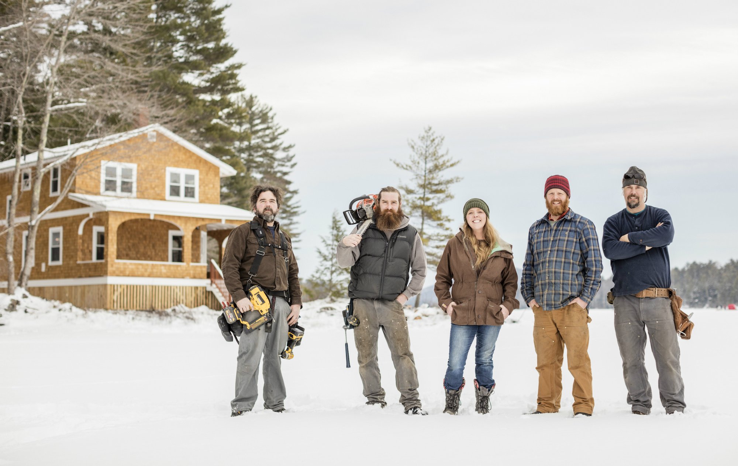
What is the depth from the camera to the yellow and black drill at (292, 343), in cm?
694.5
